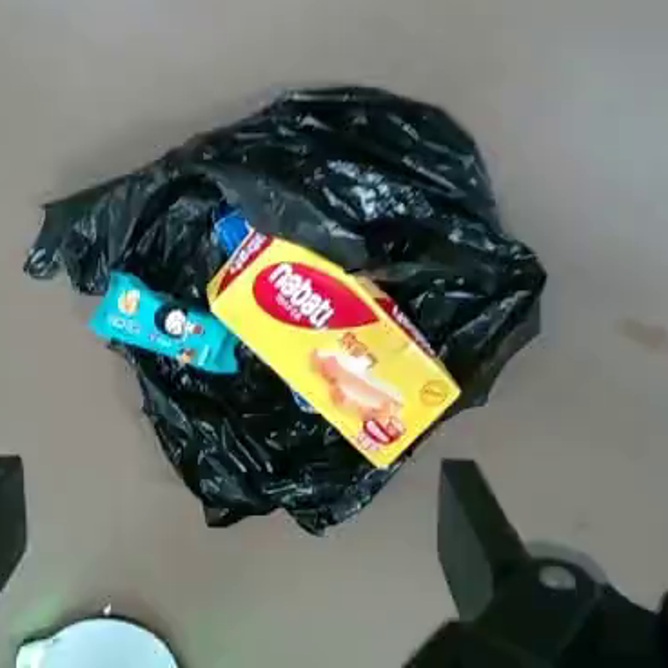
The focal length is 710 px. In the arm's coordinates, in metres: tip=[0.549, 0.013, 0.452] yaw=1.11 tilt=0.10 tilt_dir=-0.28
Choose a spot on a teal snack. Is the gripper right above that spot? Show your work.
Teal snack: at (135, 314)
Going straight down, the gripper lands at: (261, 203)
Error right in the image ≈ -0.106 m
Error up in the image ≈ -0.104 m
Image right, in the arm's axes = (cos(yaw), sin(yaw)) = (cos(1.11), sin(1.11)) = (0.445, 0.896)
Image up, in the arm's axes = (-sin(yaw), cos(yaw)) = (-0.896, 0.445)
Move = error right * image right + error up * image up = -0.106 * (0.445, 0.896) + (-0.104) * (-0.896, 0.445) = (0.046, -0.141) m
Target = tip + move = (0.549, 0.013) + (0.046, -0.141) = (0.595, -0.128) m
Length of the move = sqrt(0.046^2 + (-0.141)^2) = 0.148 m
Lined up (within 0.02 m)? 0.148 >= 0.02, so no
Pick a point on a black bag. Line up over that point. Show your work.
Black bag: at (365, 176)
Going straight down, the gripper lands at: (261, 203)
Error right in the image ≈ 0.081 m
Error up in the image ≈ 0.011 m
Image right, in the arm's axes = (cos(yaw), sin(yaw)) = (cos(1.11), sin(1.11)) = (0.445, 0.896)
Image up, in the arm's axes = (-sin(yaw), cos(yaw)) = (-0.896, 0.445)
Move = error right * image right + error up * image up = 0.081 * (0.445, 0.896) + 0.011 * (-0.896, 0.445) = (0.026, 0.077) m
Target = tip + move = (0.549, 0.013) + (0.026, 0.077) = (0.575, 0.090) m
Length of the move = sqrt(0.026^2 + 0.077^2) = 0.081 m
Lined up to begin with (within 0.02 m)? 0.081 >= 0.02, so no
